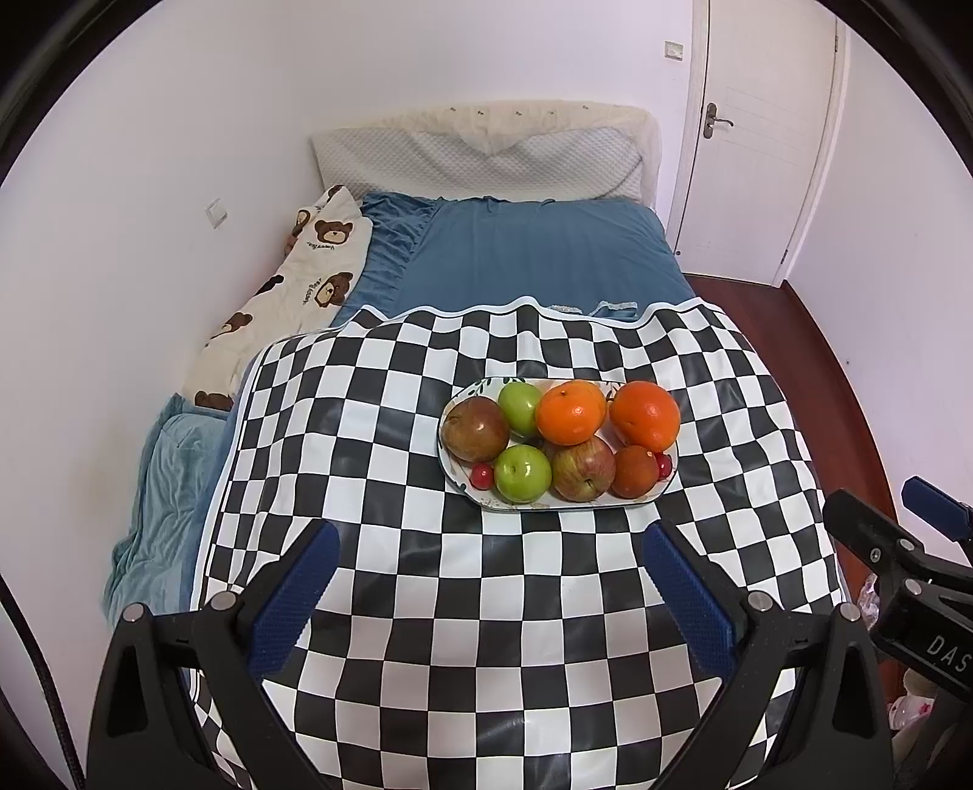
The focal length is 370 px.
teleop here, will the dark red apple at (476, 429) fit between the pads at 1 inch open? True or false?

False

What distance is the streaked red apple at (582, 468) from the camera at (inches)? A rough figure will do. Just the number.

13

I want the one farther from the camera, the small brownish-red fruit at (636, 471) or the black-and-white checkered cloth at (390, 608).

small brownish-red fruit

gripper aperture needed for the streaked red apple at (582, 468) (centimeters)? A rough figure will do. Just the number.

6

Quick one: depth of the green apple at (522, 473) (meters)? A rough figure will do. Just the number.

0.34

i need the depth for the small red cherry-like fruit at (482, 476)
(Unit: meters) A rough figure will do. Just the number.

0.36

